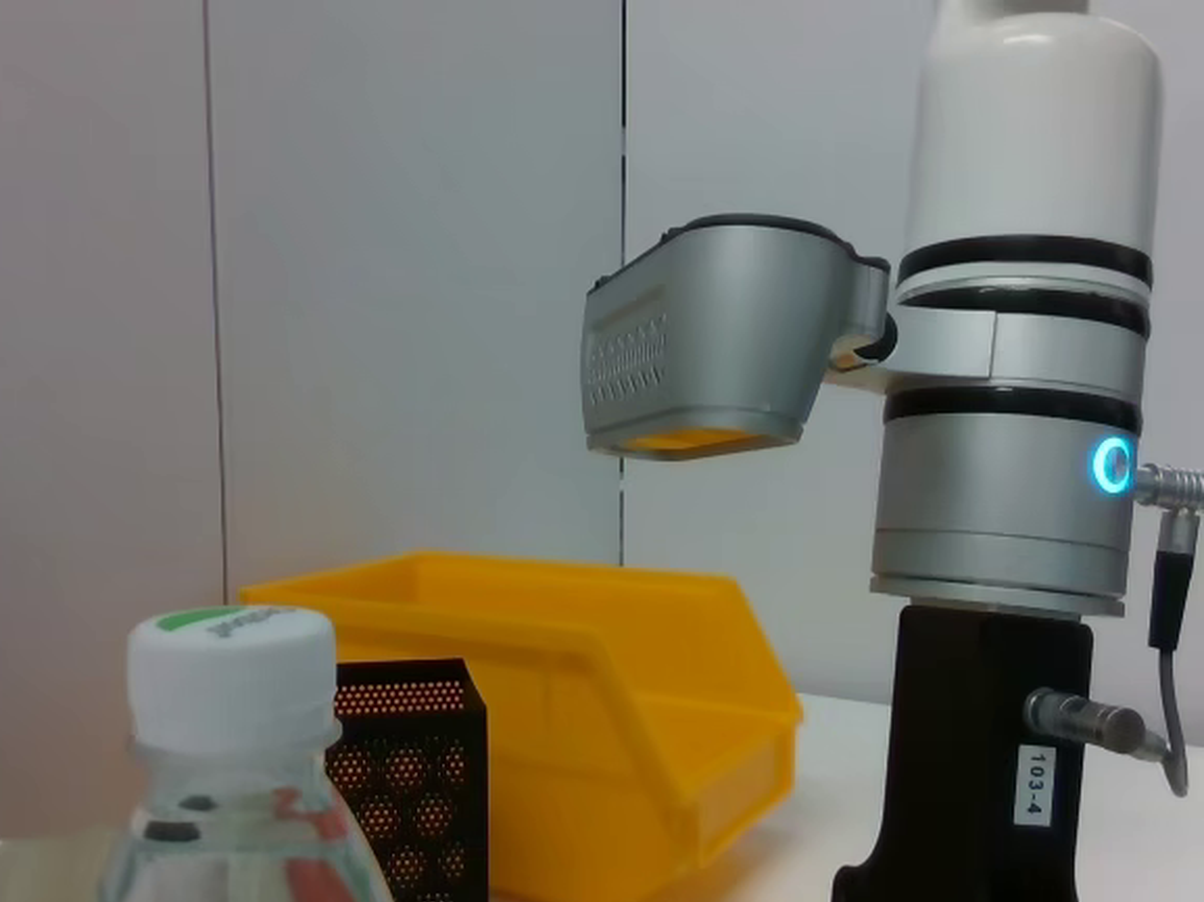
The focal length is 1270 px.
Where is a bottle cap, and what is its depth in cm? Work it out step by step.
Pixel: (228, 679)
Opposite edges: (128, 680), (334, 680)
Apparent span = 334 - 128 = 206 px
Physical span ≈ 3.1 cm
Depth = focal length · physical span / apparent span = 1270 · 3.1 / 206 = 19.1 cm
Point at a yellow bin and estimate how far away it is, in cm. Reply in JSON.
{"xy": [649, 794], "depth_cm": 47.5}
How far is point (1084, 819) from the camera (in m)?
0.625
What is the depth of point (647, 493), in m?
0.922
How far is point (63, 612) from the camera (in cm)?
51.5
